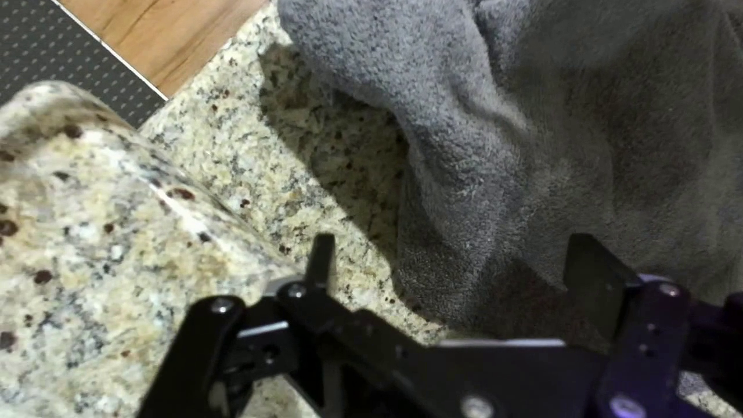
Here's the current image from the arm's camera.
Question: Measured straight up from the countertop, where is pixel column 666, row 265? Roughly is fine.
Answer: It's 2 cm up.

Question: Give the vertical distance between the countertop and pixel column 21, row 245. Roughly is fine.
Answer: Its height is 12 cm.

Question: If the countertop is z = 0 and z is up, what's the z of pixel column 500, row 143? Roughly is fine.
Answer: It's 8 cm up.

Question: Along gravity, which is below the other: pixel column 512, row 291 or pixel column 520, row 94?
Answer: It's pixel column 512, row 291.

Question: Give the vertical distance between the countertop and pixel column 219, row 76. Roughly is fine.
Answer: It's 0 cm up.

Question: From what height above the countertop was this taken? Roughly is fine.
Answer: It's 28 cm up.

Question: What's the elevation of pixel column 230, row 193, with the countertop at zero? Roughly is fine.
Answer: Its height is 0 cm.

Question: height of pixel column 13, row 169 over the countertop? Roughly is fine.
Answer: Its height is 11 cm.

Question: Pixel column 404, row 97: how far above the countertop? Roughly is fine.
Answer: It's 9 cm up.

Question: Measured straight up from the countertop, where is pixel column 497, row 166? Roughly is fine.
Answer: Its height is 8 cm.

